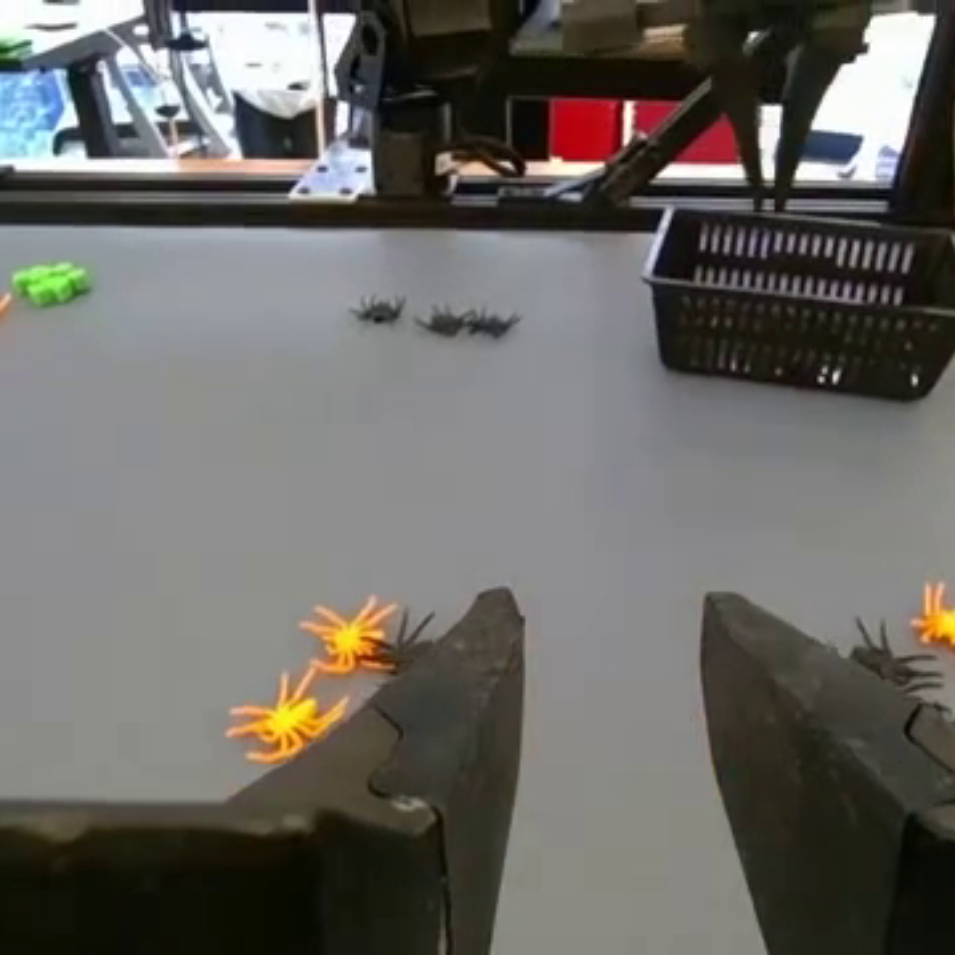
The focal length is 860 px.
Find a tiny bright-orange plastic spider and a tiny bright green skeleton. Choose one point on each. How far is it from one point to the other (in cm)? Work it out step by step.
Tiny bright-orange plastic spider: pixel (943, 624), depth ≈ 29.1 cm
Tiny bright green skeleton: pixel (49, 282), depth ≈ 51.1 cm
Difference in the image plane ≈ 45.5 cm
Depth difference = 51.1 − 29.1 = 22.0 cm
Distance = √(difference in the image plane² + depth difference²) = √(45.5² + 22.0²) = 50.5 cm
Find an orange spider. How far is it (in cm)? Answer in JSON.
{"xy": [282, 728], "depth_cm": 25.8}
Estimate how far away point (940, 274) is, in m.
0.454
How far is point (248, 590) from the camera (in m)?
0.310
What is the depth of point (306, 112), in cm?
280.5
